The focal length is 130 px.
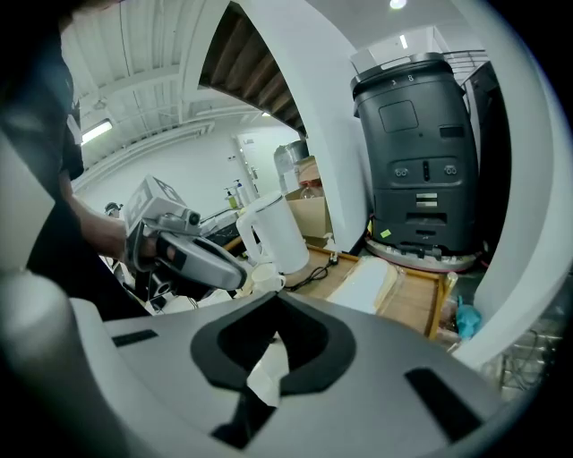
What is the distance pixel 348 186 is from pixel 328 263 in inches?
20.34

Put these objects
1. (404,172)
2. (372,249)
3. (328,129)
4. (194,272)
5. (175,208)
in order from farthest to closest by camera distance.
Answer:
1. (372,249)
2. (328,129)
3. (404,172)
4. (175,208)
5. (194,272)

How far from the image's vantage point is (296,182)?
1.374 meters

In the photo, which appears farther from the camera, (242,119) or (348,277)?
(242,119)

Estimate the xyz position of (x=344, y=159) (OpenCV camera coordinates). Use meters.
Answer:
(0.337, -0.380, 0.660)

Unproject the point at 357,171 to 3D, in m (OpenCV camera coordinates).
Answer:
(0.475, -0.365, 0.760)

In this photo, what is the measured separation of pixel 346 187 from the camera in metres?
0.696

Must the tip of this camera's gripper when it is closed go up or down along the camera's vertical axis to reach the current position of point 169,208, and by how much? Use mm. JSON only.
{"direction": "up", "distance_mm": 79}

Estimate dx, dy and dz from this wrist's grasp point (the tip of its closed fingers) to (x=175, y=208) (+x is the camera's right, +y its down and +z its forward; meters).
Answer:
(-0.141, -0.080, 0.052)

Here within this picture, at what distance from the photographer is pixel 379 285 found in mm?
246

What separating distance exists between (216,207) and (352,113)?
9.307 feet

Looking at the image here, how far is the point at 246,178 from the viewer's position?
119.99 inches

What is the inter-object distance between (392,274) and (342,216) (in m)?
0.482

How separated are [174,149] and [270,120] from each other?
2546 millimetres

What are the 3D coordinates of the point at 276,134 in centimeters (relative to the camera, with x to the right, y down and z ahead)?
(-18.4, -257.5, 326.7)

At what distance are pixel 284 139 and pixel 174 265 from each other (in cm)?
415.1

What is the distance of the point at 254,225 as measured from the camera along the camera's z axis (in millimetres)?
383

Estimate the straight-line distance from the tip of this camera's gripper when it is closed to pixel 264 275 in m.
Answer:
0.280

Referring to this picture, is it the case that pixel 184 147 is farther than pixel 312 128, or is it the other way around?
pixel 184 147

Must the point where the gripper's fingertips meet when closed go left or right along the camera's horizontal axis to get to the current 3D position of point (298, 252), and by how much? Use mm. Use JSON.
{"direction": "right", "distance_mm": 59}

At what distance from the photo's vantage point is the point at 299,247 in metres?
0.446

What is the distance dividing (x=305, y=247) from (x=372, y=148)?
58.9cm

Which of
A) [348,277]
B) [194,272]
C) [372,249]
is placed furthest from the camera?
[372,249]

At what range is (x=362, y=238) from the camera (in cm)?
87.2

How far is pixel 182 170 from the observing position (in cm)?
227.0

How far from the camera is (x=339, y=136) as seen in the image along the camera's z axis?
62.5 centimetres

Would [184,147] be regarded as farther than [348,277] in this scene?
Yes
